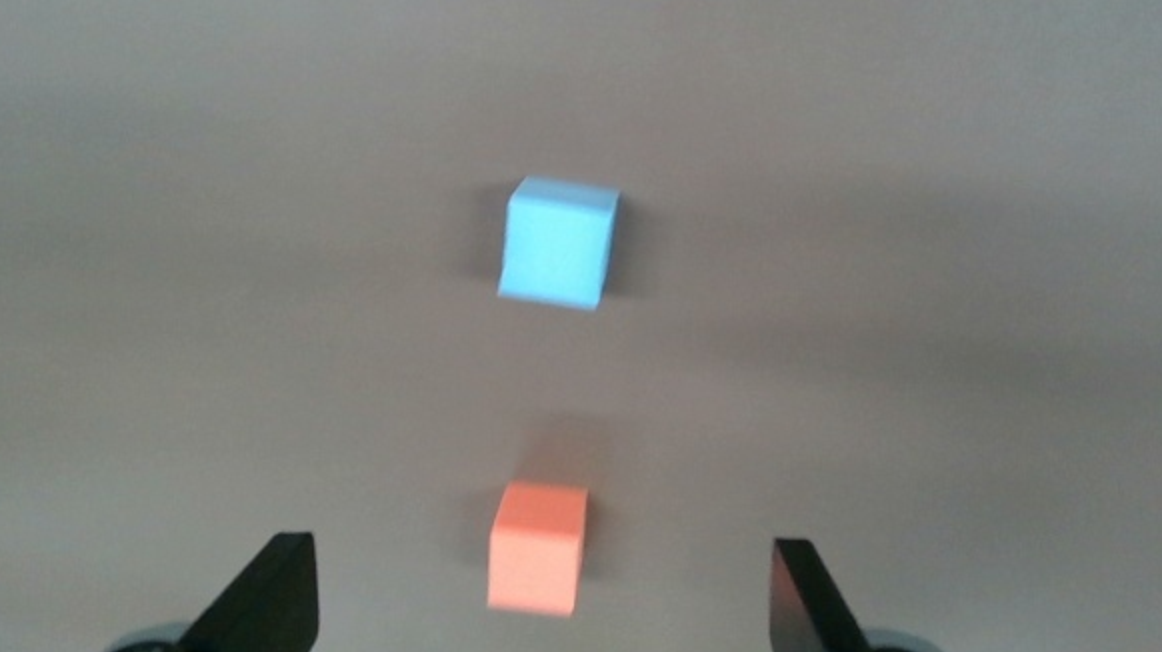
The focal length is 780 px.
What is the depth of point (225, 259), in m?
0.54
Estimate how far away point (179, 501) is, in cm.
60.7
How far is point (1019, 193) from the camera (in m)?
0.49
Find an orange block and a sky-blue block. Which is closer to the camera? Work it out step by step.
Orange block: at (539, 531), depth ≈ 53.1 cm
Sky-blue block: at (561, 225), depth ≈ 45.3 cm
Comparison: 45.3 < 53.1
Closer to the camera: sky-blue block
